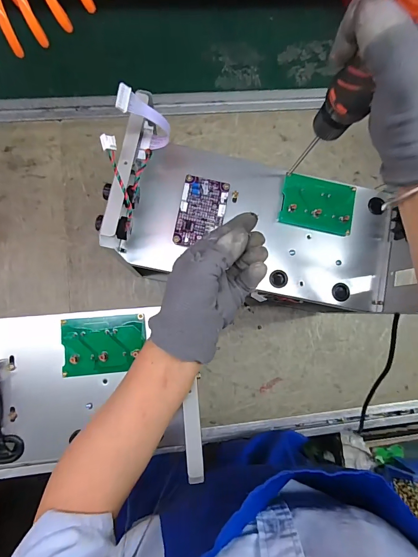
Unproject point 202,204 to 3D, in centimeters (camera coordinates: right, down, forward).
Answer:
(-0.9, -9.7, 42.7)

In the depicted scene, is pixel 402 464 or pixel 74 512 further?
pixel 402 464

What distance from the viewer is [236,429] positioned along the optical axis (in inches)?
23.18

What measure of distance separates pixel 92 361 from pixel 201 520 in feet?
0.71

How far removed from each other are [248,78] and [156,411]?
663 mm

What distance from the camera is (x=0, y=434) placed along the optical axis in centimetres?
39.4

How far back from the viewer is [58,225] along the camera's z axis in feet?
1.98

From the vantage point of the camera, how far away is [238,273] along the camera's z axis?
1.088 ft

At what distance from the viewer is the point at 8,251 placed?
59.2 cm

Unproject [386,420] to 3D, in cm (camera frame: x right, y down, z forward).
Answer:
(34.0, 27.1, 61.9)

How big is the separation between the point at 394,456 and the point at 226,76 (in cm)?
79.3

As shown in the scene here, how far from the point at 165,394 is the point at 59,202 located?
471 mm

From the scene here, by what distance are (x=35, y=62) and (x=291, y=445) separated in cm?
80.8

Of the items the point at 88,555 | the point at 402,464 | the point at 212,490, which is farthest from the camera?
the point at 402,464

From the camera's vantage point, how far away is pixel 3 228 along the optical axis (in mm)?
594

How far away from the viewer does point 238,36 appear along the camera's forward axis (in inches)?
26.19

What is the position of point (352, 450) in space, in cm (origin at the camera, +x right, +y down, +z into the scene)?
(25.5, 30.6, 57.5)

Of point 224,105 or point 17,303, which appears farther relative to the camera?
point 224,105

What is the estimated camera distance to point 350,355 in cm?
62.5

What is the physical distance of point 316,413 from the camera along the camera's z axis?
1.986 feet

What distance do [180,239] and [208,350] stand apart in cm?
18.0

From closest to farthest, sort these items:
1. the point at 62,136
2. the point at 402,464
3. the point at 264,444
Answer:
the point at 264,444 → the point at 402,464 → the point at 62,136

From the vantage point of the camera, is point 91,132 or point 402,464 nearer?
point 402,464
